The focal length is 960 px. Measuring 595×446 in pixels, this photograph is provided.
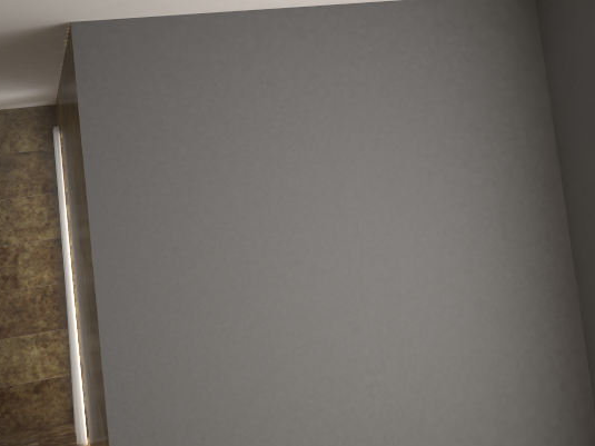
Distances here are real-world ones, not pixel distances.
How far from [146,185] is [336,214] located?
892mm

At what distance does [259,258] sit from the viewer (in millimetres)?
4494

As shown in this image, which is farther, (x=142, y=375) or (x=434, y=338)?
(x=434, y=338)

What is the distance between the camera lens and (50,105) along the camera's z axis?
794 centimetres

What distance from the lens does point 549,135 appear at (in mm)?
4862

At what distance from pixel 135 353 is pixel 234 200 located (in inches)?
30.4

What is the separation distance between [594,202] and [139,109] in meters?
2.20

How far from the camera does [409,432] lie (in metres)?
4.69

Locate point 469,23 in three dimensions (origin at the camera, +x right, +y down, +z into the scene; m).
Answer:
(0.87, -1.00, 4.74)

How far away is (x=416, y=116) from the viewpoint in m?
4.67

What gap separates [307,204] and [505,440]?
1504mm

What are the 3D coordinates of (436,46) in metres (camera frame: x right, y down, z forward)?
(0.69, -0.87, 4.69)

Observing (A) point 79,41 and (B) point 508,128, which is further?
(B) point 508,128

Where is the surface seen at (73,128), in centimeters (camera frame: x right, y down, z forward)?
(-112, -48, 491)

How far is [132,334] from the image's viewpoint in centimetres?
436

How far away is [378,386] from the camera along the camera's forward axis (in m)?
4.65

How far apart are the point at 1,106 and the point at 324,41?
3.89 metres

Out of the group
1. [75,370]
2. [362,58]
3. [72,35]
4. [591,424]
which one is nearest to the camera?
[72,35]

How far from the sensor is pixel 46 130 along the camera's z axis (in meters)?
7.94

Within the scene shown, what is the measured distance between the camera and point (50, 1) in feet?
12.3

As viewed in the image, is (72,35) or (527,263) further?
(527,263)

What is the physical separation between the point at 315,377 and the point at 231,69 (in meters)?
1.46

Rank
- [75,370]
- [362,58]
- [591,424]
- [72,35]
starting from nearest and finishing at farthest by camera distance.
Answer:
[72,35]
[362,58]
[591,424]
[75,370]
